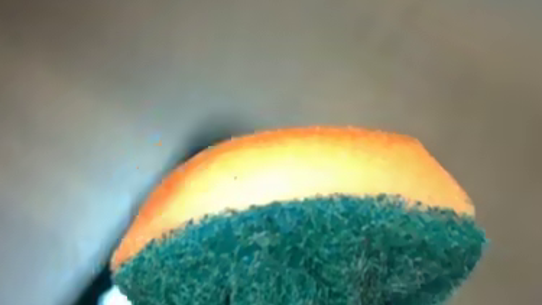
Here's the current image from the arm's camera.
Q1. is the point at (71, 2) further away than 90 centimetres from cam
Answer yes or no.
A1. No

